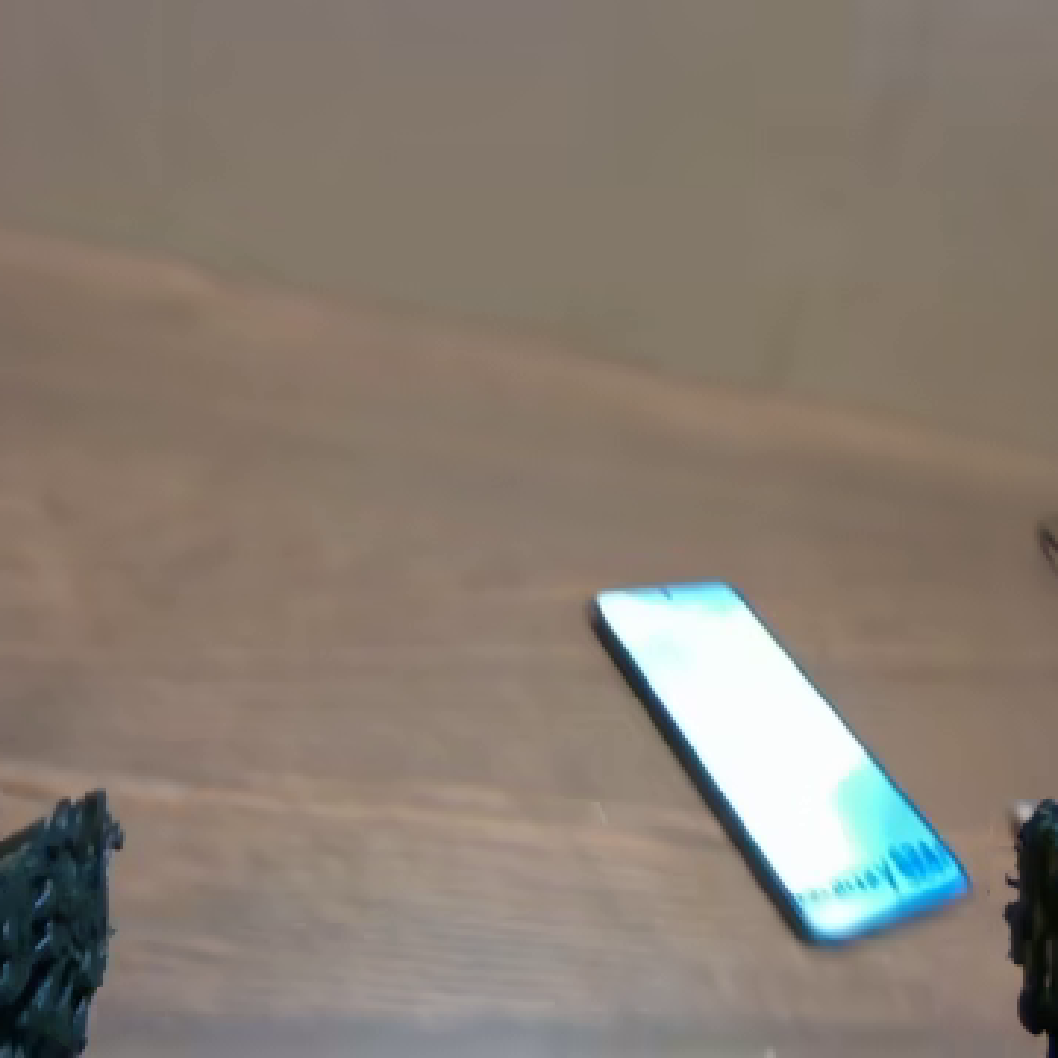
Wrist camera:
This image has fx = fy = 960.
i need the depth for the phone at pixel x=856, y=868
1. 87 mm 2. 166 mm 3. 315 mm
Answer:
3. 315 mm
